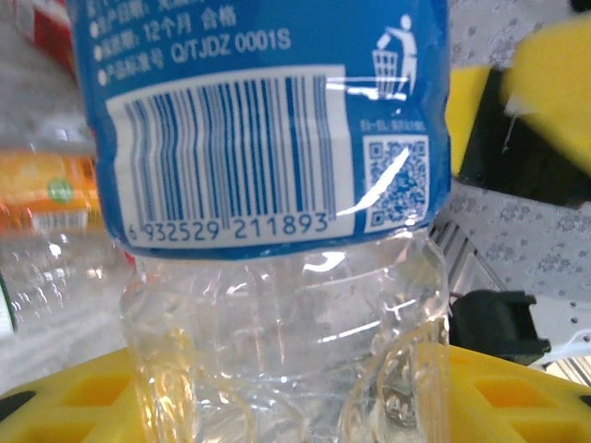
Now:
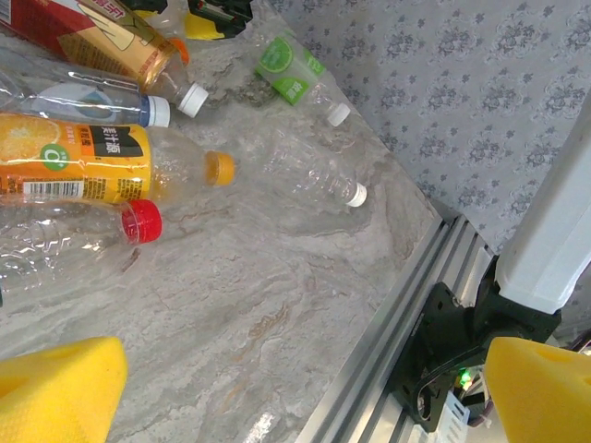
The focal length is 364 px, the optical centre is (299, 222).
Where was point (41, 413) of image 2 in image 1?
on the gripper
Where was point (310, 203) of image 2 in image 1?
hidden
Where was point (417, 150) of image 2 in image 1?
hidden
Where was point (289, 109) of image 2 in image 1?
hidden
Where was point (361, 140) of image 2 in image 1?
hidden
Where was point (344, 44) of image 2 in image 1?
hidden
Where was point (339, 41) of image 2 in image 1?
hidden
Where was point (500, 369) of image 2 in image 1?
on the gripper
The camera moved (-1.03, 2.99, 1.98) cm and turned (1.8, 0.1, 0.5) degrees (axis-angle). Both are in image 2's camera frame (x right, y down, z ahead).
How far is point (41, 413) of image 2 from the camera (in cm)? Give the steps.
In image 1: it moves with the camera, so can't triangulate
Estimated depth ≈ 6.6 cm
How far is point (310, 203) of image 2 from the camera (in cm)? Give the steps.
In image 1: hidden, so can't triangulate
Estimated depth ≈ 43.5 cm
